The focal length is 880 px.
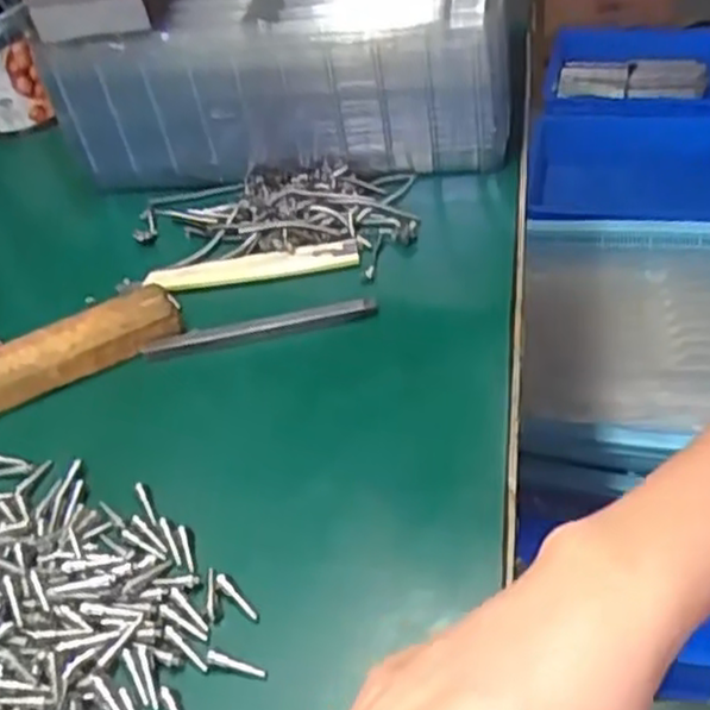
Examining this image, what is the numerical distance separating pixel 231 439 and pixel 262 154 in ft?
0.69

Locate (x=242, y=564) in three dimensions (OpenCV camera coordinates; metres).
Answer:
(-0.046, 0.086, 0.364)

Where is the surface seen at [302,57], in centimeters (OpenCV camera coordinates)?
(-2.9, -16.7, 49.3)

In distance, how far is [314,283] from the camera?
49.1 cm

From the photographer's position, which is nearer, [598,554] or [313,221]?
[598,554]

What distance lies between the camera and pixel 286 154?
54.7cm

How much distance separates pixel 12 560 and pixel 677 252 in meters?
0.71

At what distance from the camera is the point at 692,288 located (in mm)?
848

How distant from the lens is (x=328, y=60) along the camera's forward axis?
49.3 centimetres

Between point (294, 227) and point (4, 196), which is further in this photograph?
point (4, 196)

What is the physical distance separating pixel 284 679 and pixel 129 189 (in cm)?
35.5

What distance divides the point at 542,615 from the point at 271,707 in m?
0.12

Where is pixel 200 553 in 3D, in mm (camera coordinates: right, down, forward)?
(-65, 83, 370)

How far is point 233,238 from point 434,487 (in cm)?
21.9

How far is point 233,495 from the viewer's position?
1.273 feet

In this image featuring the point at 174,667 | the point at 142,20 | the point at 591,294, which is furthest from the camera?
the point at 591,294

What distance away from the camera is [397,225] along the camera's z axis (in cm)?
50.9

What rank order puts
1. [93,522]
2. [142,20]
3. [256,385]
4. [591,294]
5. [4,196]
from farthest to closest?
[591,294], [4,196], [142,20], [256,385], [93,522]

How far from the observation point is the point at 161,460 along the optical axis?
408mm

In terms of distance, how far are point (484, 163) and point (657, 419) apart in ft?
1.14

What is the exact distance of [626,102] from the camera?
157.0 centimetres

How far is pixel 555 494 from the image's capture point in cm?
85.8

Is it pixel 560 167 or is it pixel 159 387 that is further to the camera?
pixel 560 167
